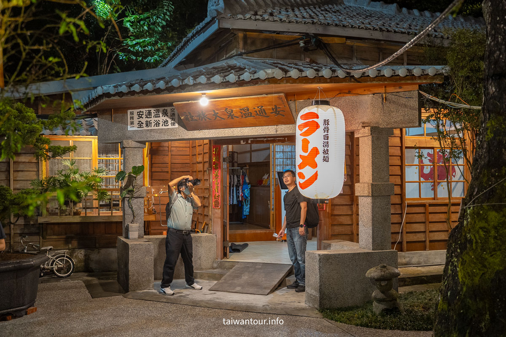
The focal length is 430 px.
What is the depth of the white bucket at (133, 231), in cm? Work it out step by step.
Endpoints: (132, 223), (132, 239)
Actual span: about 32.7 cm
Apparent span = 239 - 223 = 16 px
Distance = focal length * actual span / apparent span = 430 * 32.7 / 16 = 878.8 cm
